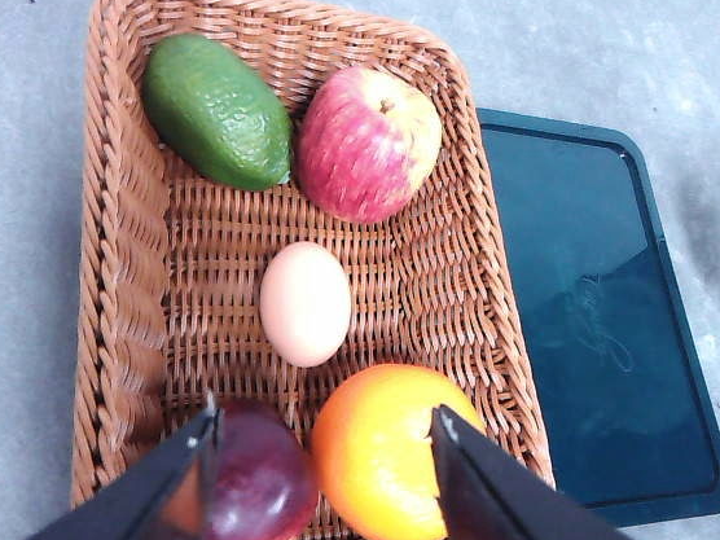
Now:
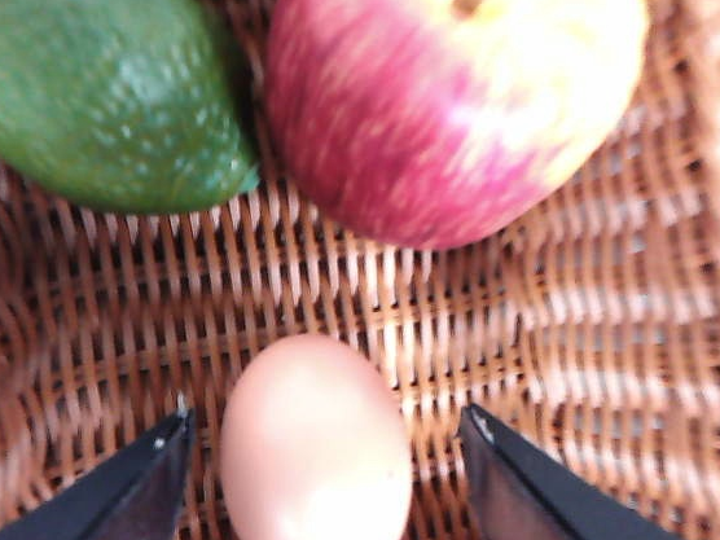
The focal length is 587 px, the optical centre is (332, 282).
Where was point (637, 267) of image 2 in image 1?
[450, 241]
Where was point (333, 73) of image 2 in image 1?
[336, 119]
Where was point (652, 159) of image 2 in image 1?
[453, 196]
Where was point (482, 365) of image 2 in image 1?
[383, 301]
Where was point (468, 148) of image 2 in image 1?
[381, 149]
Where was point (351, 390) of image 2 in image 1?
[326, 258]
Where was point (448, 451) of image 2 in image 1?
[362, 343]
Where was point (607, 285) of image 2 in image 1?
[438, 253]
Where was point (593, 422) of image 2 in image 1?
[434, 319]
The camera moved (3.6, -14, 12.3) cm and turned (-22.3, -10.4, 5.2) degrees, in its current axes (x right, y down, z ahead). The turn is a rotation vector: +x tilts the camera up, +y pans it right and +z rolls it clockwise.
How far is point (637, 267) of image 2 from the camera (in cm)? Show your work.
In image 1: (450, 241)
Lens distortion: small
Without the rotation = (450, 241) rotated by (22.3, 10.4, -5.2) degrees = (573, -38)
Disparity in y = -38 - 267 = -305 px
Pixels from centre = -38 - 282 = -320 px
Depth = (focal length * move down - pixels from centre * move ahead) / disparity = (587 * (-14) - (-320) * 12.3) / (-305) = (-8218 - (-3936)) / (-305) = -4282 / (-305) = 14.0 cm
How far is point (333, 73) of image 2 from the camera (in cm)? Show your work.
In image 1: (336, 119)
Lens distortion: small
Without the rotation = (336, 119) rotated by (22.3, 10.4, -5.2) degrees = (427, -185)
Disparity in y = -185 - 73 = -258 px
Pixels from centre = -185 - 282 = -467 px
Depth = (focal length * move down - pixels from centre * move ahead) / disparity = (587 * (-14) - (-467) * 12.3) / (-258) = (-8218 - (-5744.1)) / (-258) = -2473.9 / (-258) = 9.6 cm
